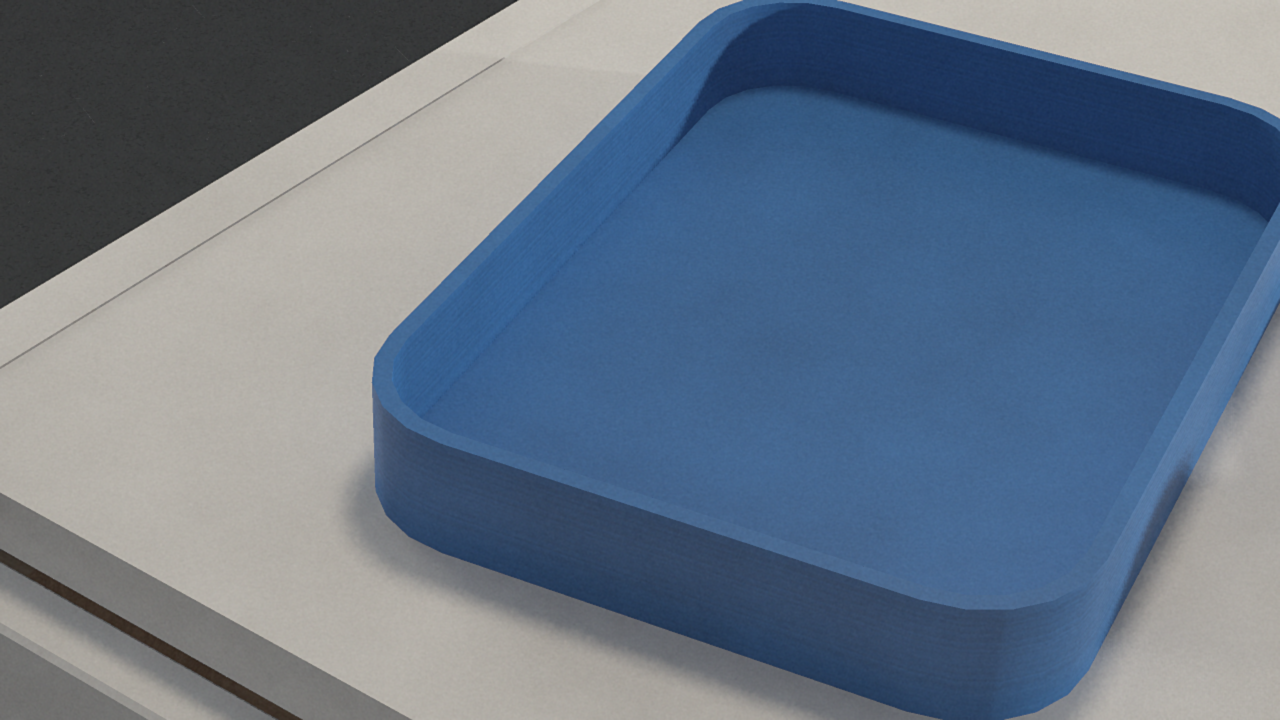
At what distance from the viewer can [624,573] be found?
0.405m

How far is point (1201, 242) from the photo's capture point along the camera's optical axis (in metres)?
0.493

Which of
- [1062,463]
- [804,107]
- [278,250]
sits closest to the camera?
[1062,463]

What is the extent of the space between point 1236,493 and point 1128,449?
0.061ft

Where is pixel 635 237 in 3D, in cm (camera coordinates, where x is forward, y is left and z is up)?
(48.9, 0.1, 2.2)

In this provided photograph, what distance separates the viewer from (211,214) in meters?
0.496

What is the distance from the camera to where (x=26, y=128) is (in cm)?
277.1

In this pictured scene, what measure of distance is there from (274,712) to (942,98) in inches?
6.83

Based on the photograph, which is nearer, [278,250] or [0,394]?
[0,394]

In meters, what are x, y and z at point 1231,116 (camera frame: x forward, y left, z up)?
(0.498, -0.108, 0.045)

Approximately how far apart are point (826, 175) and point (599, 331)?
0.067 meters

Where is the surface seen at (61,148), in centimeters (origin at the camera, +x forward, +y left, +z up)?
(274.1, 58.4, 21.3)

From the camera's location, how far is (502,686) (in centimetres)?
39.6

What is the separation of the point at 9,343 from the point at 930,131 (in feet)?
0.587

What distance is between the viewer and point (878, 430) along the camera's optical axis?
17.49 inches

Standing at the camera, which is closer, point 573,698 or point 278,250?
point 573,698

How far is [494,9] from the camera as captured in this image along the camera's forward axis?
300.7cm

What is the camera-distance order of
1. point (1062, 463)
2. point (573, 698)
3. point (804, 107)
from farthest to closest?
point (804, 107) > point (1062, 463) > point (573, 698)

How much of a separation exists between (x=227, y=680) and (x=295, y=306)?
85mm

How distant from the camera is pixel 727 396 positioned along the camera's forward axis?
1.478 feet

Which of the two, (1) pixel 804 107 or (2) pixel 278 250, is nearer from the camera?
(2) pixel 278 250

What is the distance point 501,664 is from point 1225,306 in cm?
13.5

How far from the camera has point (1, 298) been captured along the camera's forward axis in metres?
2.523
